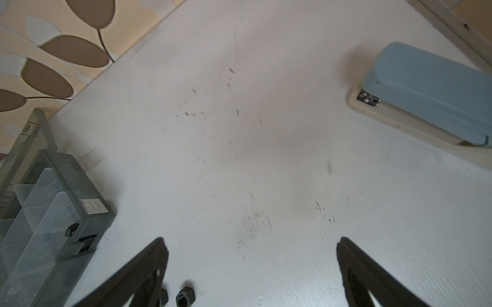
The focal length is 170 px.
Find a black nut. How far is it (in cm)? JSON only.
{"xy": [185, 294], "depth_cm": 21.7}
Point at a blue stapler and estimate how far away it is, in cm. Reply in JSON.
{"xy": [422, 93], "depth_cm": 13.1}
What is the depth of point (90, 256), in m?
0.293
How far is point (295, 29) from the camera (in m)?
0.247
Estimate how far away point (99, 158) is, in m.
0.337
